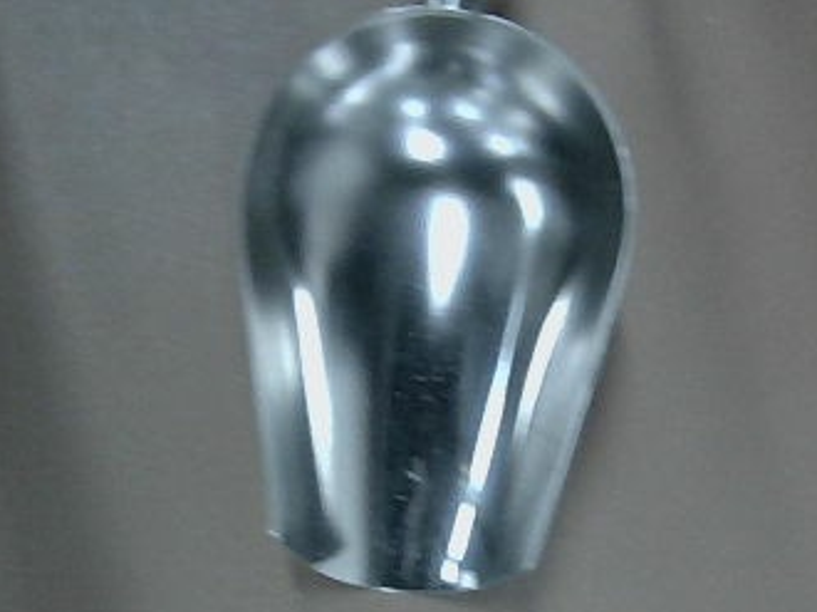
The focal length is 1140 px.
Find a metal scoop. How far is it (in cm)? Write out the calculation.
Location: (439, 172)
Endpoints: (248, 232), (627, 232)
Size in the image = 627 − 248 = 379 px
Physical size ≈ 9.4 cm
Depth = focal length × physical size ÷ size in the image = 1140 × 9.4 ÷ 379 = 28.3 cm
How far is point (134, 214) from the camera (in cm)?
31.4
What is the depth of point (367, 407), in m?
0.292
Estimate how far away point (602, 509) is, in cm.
32.1
